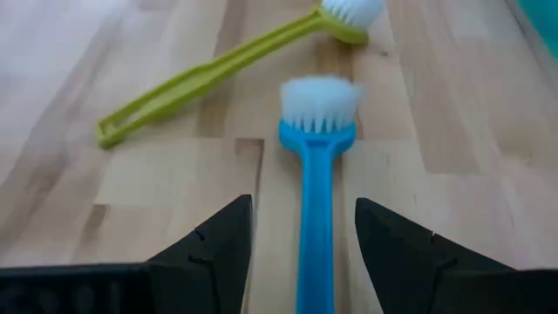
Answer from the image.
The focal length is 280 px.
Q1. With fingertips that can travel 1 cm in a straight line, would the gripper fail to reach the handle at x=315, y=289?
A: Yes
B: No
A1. A

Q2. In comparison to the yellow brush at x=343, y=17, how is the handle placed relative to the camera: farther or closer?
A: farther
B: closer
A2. B

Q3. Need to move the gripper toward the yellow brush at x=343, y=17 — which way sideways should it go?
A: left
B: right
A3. B

